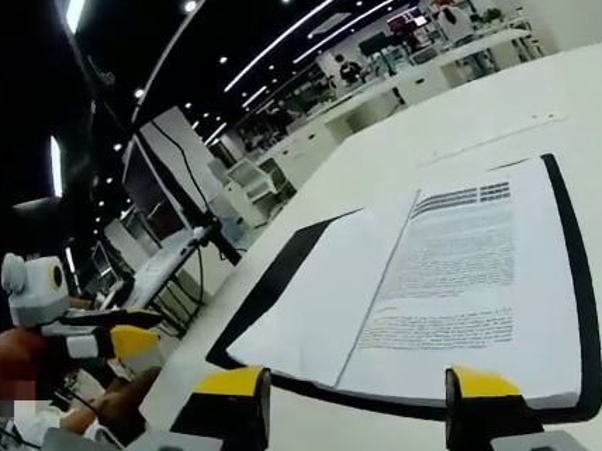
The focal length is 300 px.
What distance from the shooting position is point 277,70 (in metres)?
5.358

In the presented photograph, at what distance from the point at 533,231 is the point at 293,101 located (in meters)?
5.524

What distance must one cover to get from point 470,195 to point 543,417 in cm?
26.3

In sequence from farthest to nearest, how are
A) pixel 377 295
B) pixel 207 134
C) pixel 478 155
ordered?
1. pixel 207 134
2. pixel 478 155
3. pixel 377 295

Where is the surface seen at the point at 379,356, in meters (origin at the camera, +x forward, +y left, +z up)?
(0.216, -0.060, -0.105)

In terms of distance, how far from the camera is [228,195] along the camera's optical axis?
12.135 feet

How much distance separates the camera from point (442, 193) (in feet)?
1.152

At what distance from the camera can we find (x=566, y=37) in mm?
1319

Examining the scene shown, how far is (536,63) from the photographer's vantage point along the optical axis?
1.971 feet

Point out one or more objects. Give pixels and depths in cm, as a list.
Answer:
- folder (580, 308): 12.7 cm

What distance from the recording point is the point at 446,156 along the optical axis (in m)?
0.462

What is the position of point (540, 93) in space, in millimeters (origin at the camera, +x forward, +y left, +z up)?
(424, -480, 294)

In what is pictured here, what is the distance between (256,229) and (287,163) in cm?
115.2

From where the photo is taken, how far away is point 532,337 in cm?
13.5

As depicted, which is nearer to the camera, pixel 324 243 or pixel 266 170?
pixel 324 243

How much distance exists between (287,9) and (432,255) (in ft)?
17.228

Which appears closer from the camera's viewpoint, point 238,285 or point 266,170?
point 238,285

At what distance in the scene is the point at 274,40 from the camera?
15.062ft
